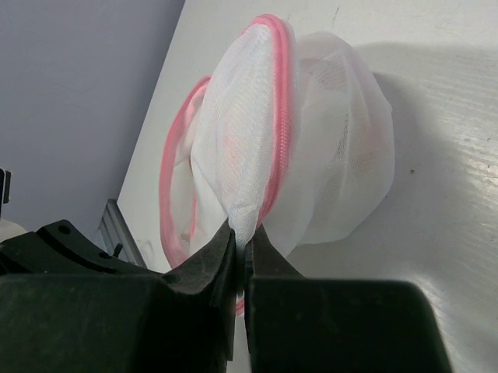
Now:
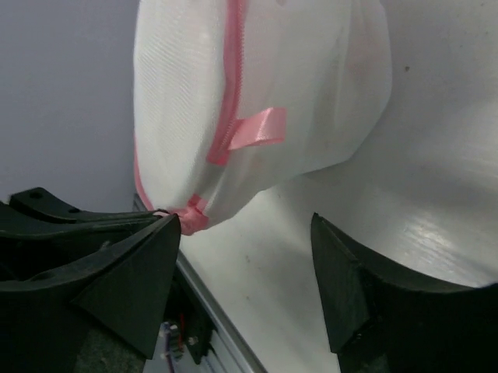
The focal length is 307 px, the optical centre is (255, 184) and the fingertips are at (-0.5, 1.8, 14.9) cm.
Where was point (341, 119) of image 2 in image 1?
[345, 196]
